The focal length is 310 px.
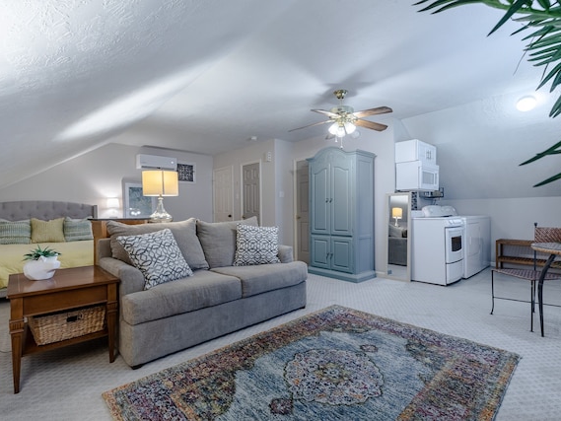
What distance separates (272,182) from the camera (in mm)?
5587

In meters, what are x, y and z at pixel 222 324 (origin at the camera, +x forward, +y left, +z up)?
(2.48, 0.47, -0.92)

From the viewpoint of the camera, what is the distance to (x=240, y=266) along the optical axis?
3.05 metres

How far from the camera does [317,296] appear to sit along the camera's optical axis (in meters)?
3.60

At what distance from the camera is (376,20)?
212 centimetres

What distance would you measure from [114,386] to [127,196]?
14.9 ft

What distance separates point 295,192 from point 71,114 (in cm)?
397

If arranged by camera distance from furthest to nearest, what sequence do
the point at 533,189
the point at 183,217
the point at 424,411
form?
the point at 183,217, the point at 533,189, the point at 424,411

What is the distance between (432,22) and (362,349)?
2.37m

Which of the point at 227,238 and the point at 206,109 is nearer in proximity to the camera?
the point at 227,238

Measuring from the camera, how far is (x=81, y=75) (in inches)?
55.1

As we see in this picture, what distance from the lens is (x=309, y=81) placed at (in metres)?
3.08

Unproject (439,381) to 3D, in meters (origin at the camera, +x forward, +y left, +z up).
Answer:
(1.86, -0.96, -1.03)

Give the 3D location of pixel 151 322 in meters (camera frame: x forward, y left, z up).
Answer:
(2.10, 0.88, -0.76)

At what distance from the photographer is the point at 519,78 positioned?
10.3ft

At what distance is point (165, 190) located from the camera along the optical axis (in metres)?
3.18

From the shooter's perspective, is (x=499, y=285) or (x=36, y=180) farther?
(x=36, y=180)

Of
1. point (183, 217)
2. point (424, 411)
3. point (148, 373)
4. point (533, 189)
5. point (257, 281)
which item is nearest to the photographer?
point (424, 411)

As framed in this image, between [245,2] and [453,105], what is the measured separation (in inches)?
133

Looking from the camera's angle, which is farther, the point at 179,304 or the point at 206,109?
the point at 206,109

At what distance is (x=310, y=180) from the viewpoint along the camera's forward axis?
489 centimetres

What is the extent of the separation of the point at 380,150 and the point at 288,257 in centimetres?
234

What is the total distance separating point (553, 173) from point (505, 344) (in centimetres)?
359
